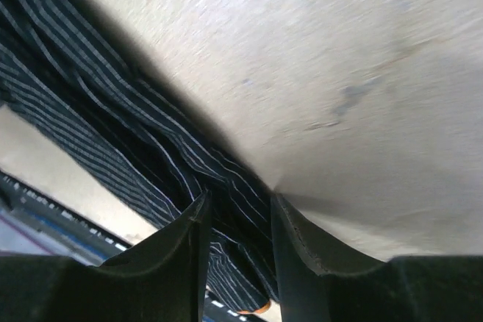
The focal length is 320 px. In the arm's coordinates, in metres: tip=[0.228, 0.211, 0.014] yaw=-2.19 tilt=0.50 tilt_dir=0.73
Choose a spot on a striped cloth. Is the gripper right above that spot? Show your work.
Striped cloth: pixel (13, 32)
Where the gripper would land: (242, 199)
Offset right in the picture ≈ -0.113 m
Offset up in the picture ≈ 0.059 m
Picture right, in the arm's axes = (cos(yaw), sin(yaw)) = (cos(-2.19), sin(-2.19)) = (-0.580, -0.814)
Picture up, in the arm's axes = (-sin(yaw), cos(yaw)) = (0.814, -0.580)
Move = offset right · picture right + offset up · picture up = -0.113 · (-0.580, -0.814) + 0.059 · (0.814, -0.580) = (0.114, 0.058) m
New position = tip + move = (0.228, 0.211) + (0.114, 0.058) = (0.342, 0.269) m
Distance to move = √(0.114² + 0.058²) = 0.128 m
Lined up (within 0.02 m)? 0.128 ≥ 0.02, so no
